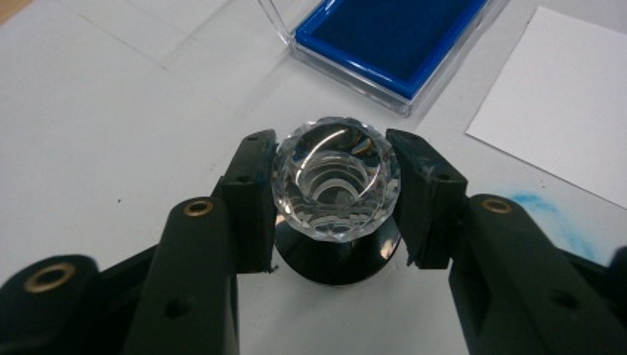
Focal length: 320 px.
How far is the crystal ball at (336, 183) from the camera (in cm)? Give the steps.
Actual size: about 3.7 cm
Edges: (336, 117), (336, 241)
Size in pixels = 241 - 117 = 124 px
Depth = focal length * actual size / size in pixels = 320 * 3.7 / 124 = 9.5 cm
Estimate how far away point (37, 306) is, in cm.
5.2
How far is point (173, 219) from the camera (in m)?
0.073
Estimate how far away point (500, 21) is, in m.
0.201
